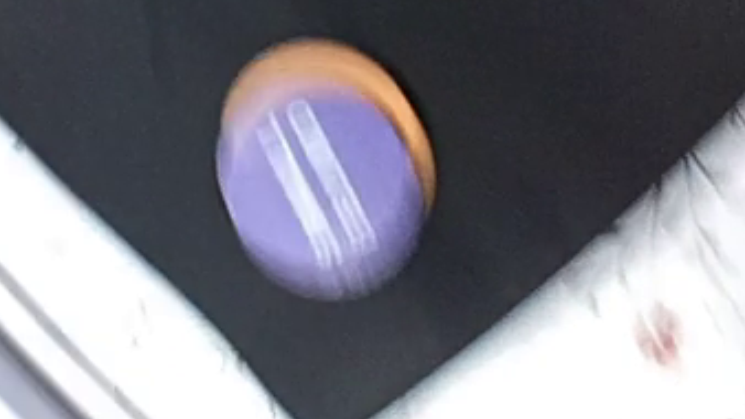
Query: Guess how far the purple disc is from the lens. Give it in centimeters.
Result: ~18.1 cm
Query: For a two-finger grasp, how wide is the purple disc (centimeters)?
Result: ~4.7 cm
